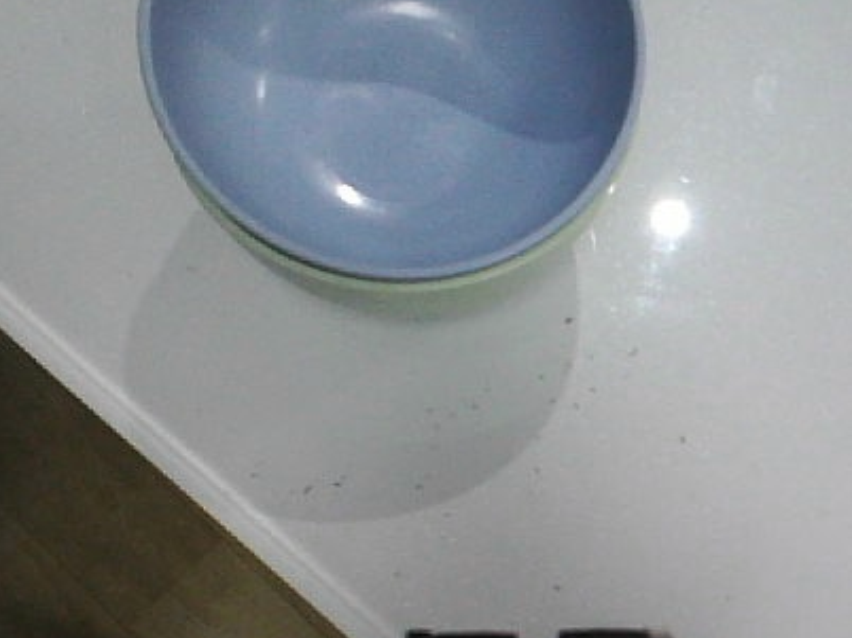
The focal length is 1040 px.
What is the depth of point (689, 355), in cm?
33.6
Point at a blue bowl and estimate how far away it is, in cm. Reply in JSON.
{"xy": [401, 113], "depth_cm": 33.7}
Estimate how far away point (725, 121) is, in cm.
36.9
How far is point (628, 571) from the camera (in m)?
0.31
